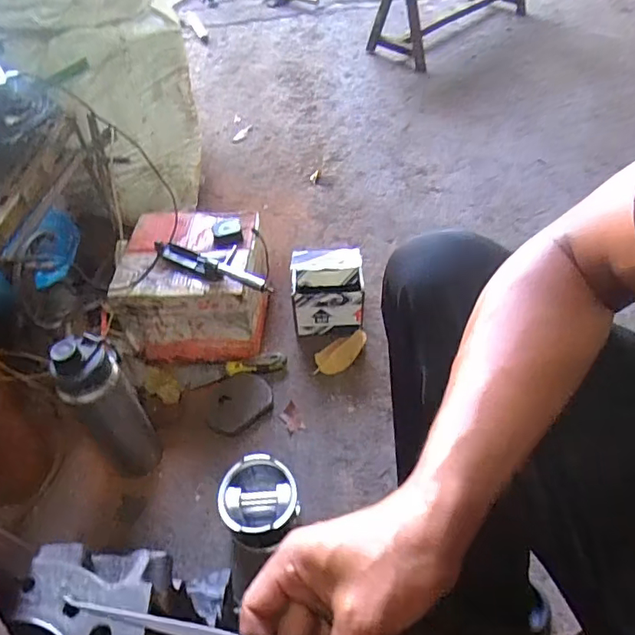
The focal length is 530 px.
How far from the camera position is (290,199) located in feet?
4.13

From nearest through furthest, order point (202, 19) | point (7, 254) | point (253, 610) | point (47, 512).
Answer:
point (253, 610) < point (7, 254) < point (47, 512) < point (202, 19)

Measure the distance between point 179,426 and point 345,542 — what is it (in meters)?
0.61

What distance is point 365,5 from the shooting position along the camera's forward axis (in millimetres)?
2005

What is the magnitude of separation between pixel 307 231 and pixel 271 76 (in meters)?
0.81

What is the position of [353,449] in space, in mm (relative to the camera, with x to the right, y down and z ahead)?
(55, 203, 815)

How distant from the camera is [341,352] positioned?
92.5 cm

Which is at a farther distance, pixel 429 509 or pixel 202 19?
pixel 202 19

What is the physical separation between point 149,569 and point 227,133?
1287 millimetres

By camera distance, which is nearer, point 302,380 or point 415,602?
point 415,602

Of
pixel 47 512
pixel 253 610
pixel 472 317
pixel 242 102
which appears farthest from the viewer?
pixel 242 102

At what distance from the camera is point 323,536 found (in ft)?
0.98

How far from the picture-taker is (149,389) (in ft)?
2.94

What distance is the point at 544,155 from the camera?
1.31 meters

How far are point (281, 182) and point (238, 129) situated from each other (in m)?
0.29

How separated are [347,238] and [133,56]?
0.55 metres

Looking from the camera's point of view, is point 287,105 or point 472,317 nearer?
point 472,317

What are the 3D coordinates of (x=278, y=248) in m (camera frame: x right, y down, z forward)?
(-0.084, -0.147, 1.132)

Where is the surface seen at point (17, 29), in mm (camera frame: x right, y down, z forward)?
(-525, -504, 927)

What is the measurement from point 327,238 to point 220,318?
0.39m

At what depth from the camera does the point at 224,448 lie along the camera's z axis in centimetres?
82.5

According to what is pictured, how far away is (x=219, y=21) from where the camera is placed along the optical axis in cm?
202.6

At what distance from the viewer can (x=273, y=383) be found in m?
0.89
